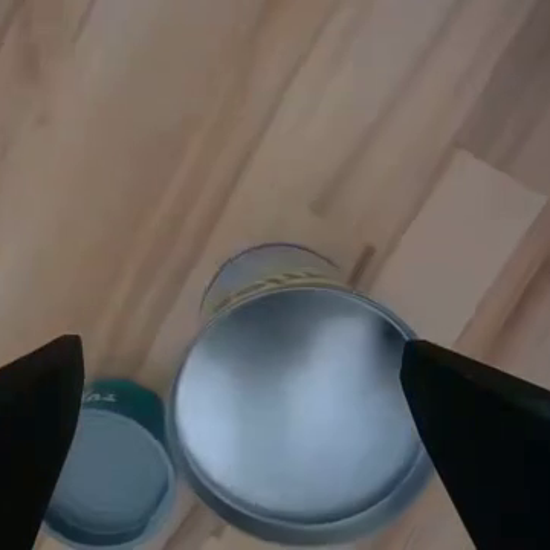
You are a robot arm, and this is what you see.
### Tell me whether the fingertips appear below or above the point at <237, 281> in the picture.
below

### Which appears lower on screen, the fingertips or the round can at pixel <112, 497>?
the round can at pixel <112, 497>

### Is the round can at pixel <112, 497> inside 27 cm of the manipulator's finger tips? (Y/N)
Y

